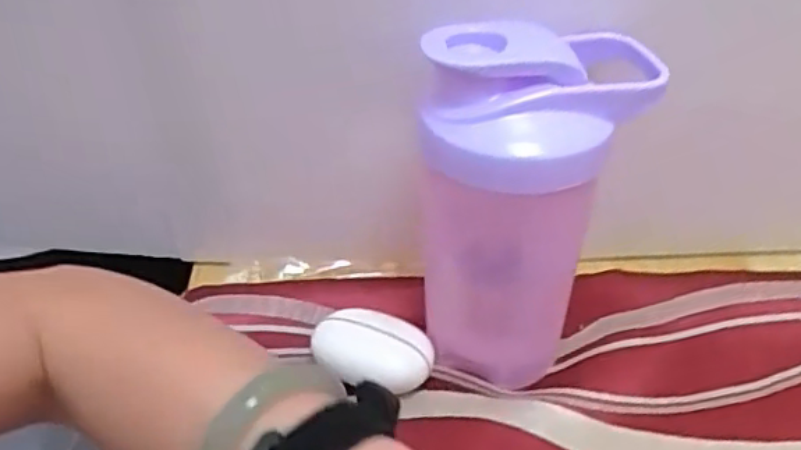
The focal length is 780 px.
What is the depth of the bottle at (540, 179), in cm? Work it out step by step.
Opposite edges: (524, 21), (524, 388)
Real size ≈ 17.6 cm
Size in pixels = 388 - 21 = 367 px
Distance = focal length × real size / size in pixels = 780 × 17.6 / 367 = 37.4 cm
